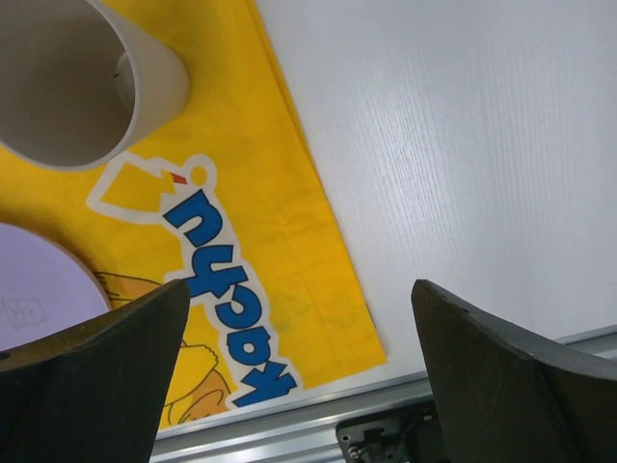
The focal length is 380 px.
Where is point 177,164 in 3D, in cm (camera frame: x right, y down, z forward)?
(-10.9, -5.9, 31.5)

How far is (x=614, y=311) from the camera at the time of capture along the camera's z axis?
1.194ft

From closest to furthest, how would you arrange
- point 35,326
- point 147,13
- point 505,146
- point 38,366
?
point 38,366, point 147,13, point 505,146, point 35,326

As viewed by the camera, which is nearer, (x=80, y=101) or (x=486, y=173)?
(x=80, y=101)

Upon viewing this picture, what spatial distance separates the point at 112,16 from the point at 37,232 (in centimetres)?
22.8

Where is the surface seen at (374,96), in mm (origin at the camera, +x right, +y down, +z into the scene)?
(52, -109, 298)

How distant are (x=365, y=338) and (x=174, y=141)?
0.253 meters

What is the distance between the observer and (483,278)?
1.155 feet

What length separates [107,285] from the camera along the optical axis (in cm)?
35.1

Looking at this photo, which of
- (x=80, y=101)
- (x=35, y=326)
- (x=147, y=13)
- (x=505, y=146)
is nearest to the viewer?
(x=80, y=101)

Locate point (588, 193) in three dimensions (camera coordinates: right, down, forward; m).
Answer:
(0.243, -0.036, 0.324)

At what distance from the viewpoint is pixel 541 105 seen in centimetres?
30.0

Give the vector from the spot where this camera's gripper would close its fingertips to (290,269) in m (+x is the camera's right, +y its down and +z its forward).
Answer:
(-0.013, 0.012, 0.199)

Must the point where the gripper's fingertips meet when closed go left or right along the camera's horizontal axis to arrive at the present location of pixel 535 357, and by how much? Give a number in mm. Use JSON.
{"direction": "right", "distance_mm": 50}

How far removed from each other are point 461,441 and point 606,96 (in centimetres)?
32.1

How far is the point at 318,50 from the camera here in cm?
28.6

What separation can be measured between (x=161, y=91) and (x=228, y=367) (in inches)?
10.99

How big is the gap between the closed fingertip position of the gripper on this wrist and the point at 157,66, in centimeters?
15.2

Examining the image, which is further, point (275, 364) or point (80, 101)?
point (275, 364)

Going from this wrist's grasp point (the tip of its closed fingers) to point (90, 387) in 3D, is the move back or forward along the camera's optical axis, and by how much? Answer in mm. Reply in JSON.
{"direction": "back", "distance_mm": 68}

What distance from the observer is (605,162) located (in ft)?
1.033

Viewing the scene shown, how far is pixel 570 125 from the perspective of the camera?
0.305 meters

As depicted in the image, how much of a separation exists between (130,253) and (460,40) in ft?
1.075

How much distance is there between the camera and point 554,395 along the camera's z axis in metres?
0.066

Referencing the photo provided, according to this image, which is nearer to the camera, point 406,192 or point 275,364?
point 406,192

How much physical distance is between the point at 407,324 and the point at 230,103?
259mm

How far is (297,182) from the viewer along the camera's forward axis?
32.0 cm
